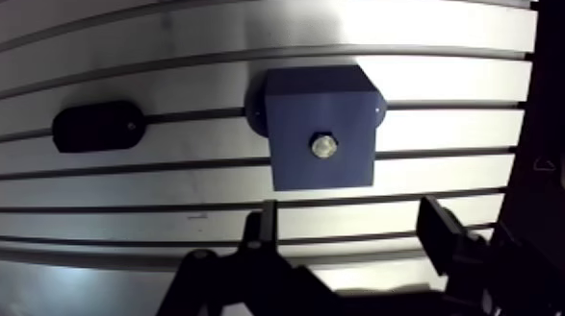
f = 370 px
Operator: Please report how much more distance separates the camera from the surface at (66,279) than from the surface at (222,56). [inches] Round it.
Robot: 5
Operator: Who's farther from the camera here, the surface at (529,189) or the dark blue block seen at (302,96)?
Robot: surface at (529,189)
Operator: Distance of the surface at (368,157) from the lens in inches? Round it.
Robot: 10
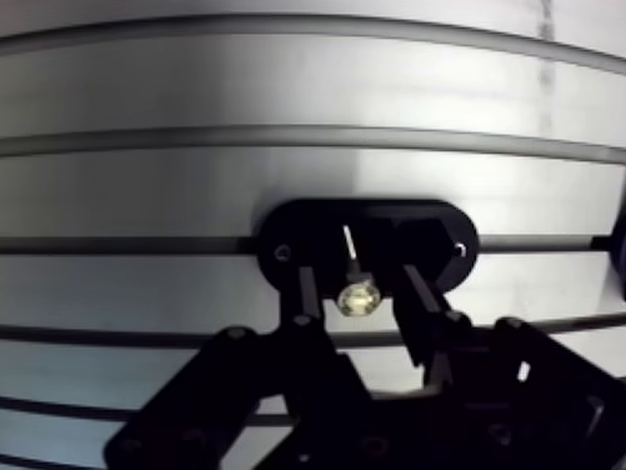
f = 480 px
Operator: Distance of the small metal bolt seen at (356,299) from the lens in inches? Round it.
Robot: 7
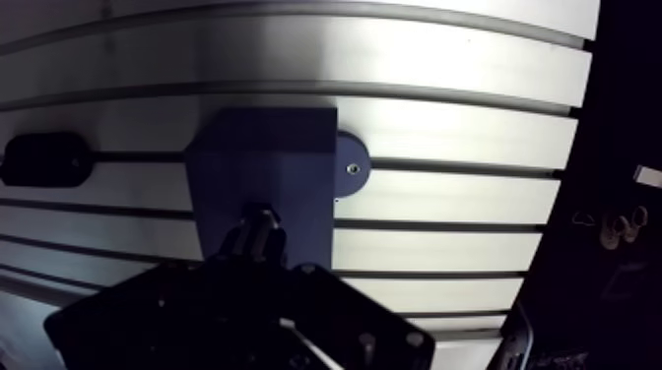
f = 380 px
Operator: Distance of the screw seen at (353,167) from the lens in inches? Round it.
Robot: 10
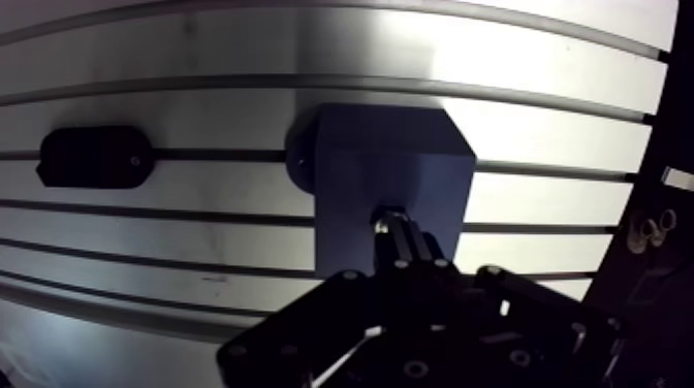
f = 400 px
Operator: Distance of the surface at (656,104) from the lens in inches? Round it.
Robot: 9
